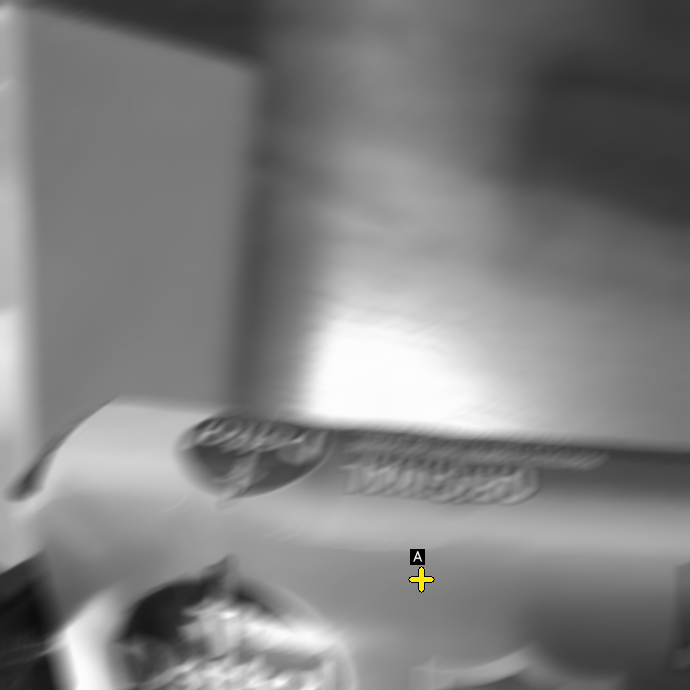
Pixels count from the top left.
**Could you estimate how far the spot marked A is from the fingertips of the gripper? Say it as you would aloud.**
three centimetres

